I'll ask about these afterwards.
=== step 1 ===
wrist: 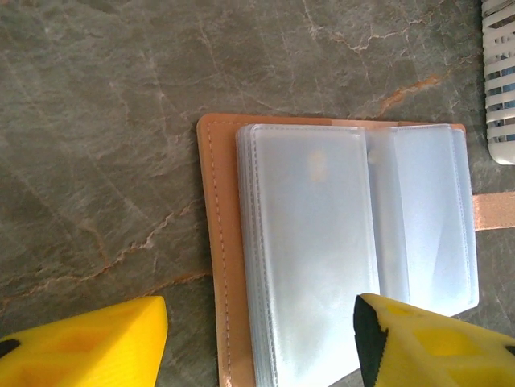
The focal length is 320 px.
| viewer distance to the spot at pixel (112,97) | 0.09 metres. |
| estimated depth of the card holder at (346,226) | 0.12 metres. |
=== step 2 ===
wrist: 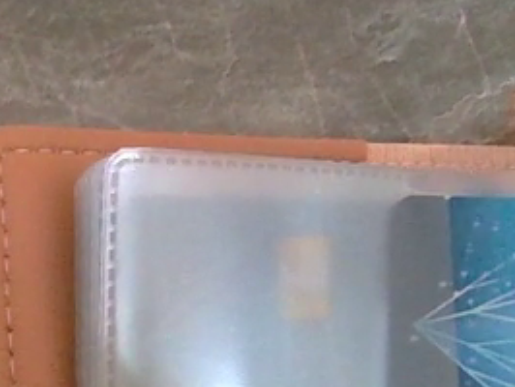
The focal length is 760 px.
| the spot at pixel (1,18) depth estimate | 0.10 metres. |
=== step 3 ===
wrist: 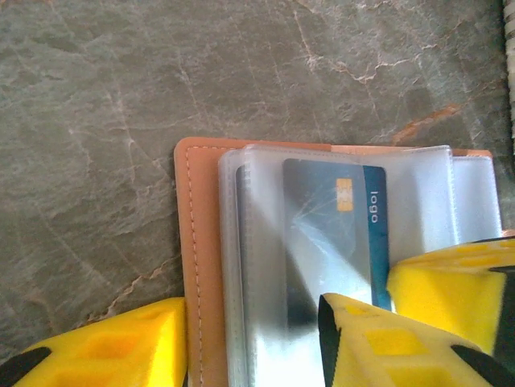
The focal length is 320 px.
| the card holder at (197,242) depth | 0.09 metres. |
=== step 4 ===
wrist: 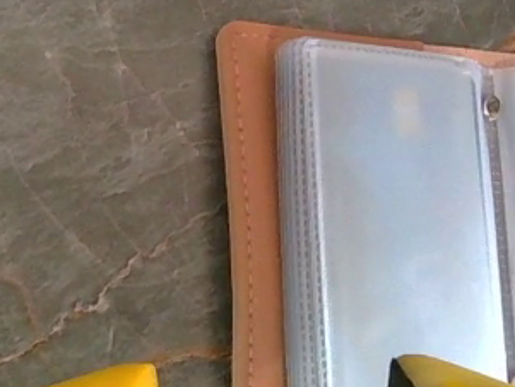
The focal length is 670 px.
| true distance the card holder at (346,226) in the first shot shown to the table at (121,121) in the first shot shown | 0.09 metres. |
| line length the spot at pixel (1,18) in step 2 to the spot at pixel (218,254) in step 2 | 0.04 metres. |
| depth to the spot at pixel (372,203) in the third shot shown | 0.11 metres. |
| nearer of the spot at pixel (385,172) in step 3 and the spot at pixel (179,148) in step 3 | The spot at pixel (179,148) in step 3. |
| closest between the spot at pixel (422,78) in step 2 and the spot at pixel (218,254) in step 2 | The spot at pixel (218,254) in step 2. |
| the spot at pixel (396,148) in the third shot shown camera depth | 0.14 metres. |
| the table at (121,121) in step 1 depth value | 0.10 metres. |
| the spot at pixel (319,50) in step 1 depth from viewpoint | 0.13 metres. |
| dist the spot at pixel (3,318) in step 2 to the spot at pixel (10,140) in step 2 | 0.02 metres. |
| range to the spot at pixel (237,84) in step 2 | 0.11 metres. |
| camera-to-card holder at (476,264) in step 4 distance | 0.17 metres. |
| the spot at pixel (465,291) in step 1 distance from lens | 0.16 metres. |
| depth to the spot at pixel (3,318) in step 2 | 0.09 metres. |
